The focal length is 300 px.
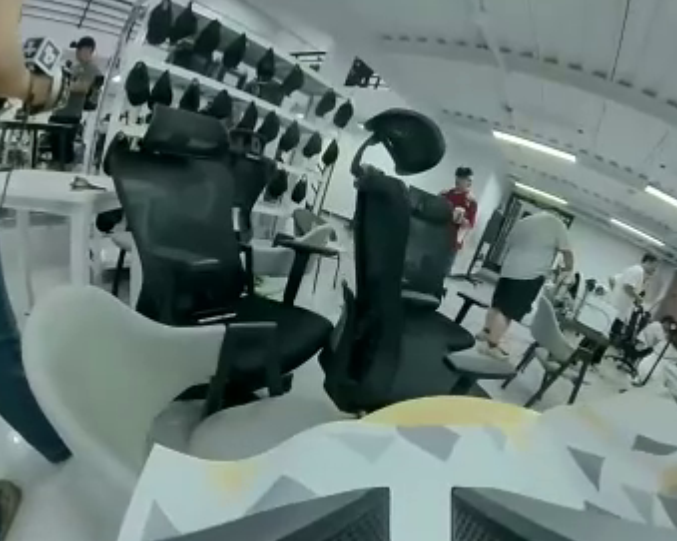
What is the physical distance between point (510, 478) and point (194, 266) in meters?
0.71

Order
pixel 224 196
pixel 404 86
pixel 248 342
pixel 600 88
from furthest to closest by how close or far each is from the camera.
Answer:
pixel 404 86, pixel 600 88, pixel 224 196, pixel 248 342

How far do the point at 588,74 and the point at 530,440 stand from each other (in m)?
3.41

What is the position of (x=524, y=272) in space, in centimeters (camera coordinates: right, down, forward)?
(157.3, -4.0, 228.7)

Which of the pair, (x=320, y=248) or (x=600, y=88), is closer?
(x=320, y=248)

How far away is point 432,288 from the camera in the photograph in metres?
1.80

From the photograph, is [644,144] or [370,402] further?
[644,144]

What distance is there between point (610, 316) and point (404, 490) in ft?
8.69

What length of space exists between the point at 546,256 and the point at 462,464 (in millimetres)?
2509

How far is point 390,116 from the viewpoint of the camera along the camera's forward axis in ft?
2.33

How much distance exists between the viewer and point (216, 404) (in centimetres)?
67.5

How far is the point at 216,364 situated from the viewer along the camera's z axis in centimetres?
64.5

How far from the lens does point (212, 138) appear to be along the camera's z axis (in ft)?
4.01

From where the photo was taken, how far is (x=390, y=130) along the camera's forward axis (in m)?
0.75

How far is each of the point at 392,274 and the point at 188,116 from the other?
101.2cm

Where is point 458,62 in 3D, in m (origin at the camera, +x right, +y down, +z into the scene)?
(1.173, -2.434, 3.058)

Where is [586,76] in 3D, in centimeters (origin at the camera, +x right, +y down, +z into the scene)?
(210.1, -200.5, 208.4)

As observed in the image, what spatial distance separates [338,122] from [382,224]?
105.68 inches

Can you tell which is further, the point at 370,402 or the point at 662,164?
the point at 662,164

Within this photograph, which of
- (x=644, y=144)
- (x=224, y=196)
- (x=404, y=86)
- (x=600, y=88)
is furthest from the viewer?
(x=404, y=86)

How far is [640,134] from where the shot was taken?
2.30 m

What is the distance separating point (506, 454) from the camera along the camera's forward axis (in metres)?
0.28

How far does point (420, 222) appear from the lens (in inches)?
70.54
